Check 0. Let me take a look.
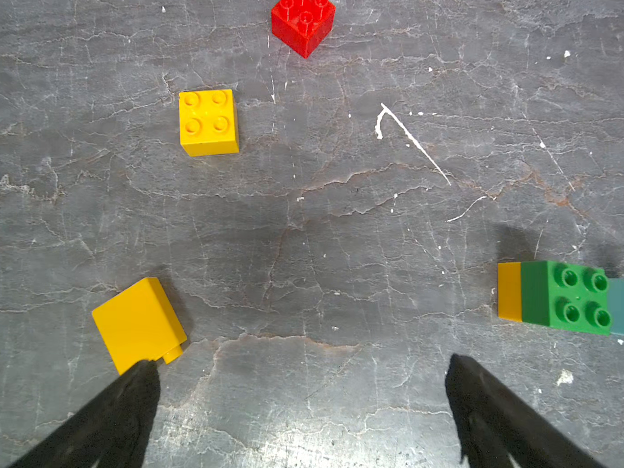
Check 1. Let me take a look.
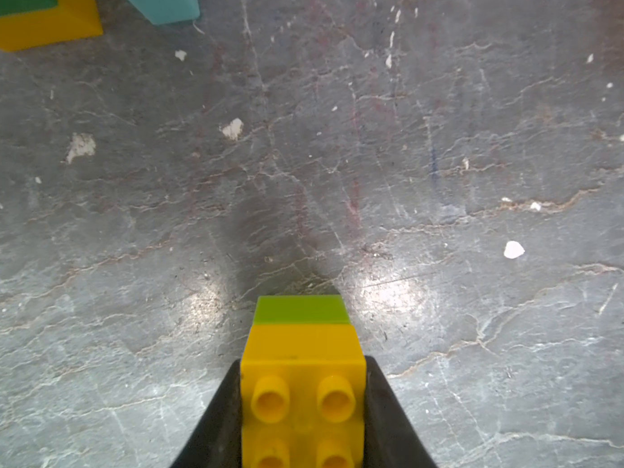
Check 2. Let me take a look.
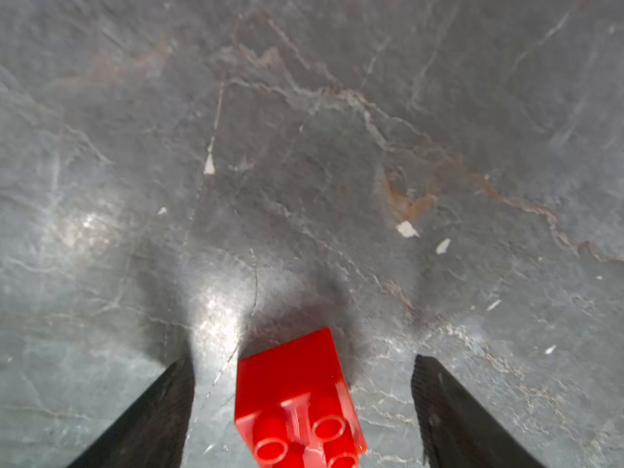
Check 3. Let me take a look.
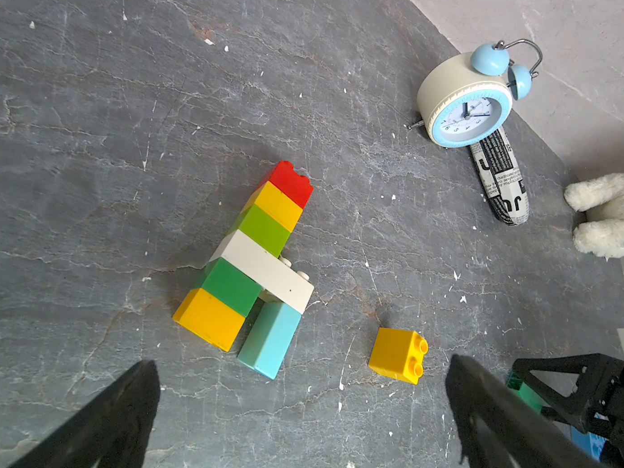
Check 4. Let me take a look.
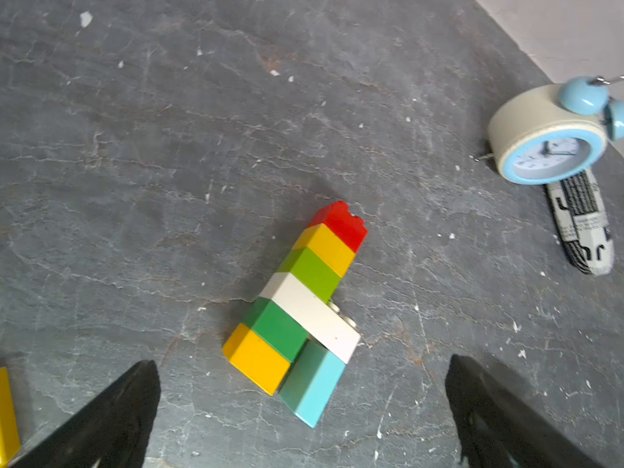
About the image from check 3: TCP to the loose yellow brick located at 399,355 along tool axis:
4 inches
